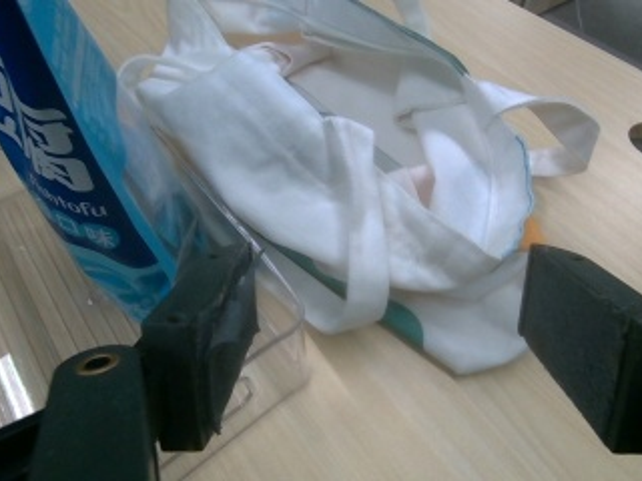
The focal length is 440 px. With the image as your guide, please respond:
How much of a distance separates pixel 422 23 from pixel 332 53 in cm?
9.1

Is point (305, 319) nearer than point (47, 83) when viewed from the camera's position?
No

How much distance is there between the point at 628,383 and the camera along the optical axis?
6.6 centimetres

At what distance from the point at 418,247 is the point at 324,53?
21.6 centimetres

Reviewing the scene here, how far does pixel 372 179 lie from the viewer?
0.23 m

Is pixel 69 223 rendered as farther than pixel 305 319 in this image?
No

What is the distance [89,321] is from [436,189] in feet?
0.74

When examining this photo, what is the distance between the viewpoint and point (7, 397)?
0.25 metres

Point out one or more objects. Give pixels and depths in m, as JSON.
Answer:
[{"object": "tote", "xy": [346, 189], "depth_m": 0.234}, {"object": "pouch", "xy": [35, 129], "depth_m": 0.154}]

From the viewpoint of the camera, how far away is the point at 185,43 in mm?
375

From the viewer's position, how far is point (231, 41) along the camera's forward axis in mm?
375

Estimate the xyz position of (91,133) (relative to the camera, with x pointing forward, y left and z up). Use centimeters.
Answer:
(15.8, 8.0, 3.8)

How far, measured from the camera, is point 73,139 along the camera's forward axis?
154 millimetres

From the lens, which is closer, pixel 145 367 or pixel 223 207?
pixel 145 367

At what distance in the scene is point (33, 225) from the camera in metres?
0.32

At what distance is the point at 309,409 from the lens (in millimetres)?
238

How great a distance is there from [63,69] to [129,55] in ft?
1.09

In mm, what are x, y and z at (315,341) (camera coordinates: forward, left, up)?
(260, 2, -60)
